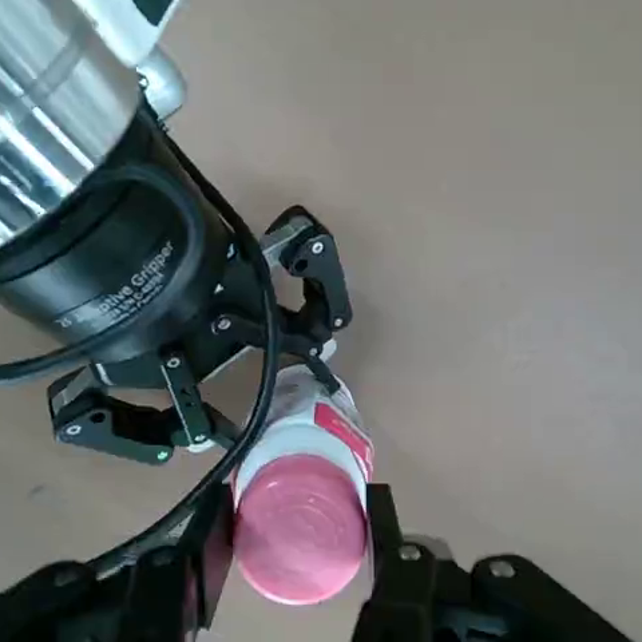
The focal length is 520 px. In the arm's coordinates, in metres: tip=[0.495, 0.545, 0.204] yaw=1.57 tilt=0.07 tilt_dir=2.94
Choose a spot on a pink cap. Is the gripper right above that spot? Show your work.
Pink cap: at (298, 524)
Going straight down, the gripper lands at: (302, 504)
Gap right in the image ~ -0.001 m
Gap up in the image ~ -0.003 m
Image right, in the arm's axes = (cos(yaw), sin(yaw)) = (cos(1.57), sin(1.57)) = (0.001, 1.000)
Image up, in the arm's axes = (-sin(yaw), cos(yaw)) = (-1.000, 0.001)
Move = gap right * image right + gap up * image up = -0.001 * (0.001, 1.000) + (-0.003) * (-1.000, 0.001) = (0.003, -0.001) m
Goal = tip + move = (0.495, 0.545) + (0.003, -0.001) = (0.498, 0.544) m
Length of the move = sqrt(0.003**2 + (-0.001)**2) = 0.003 m
Lined up (within 0.02 m)? 0.003 < 0.02, so yes
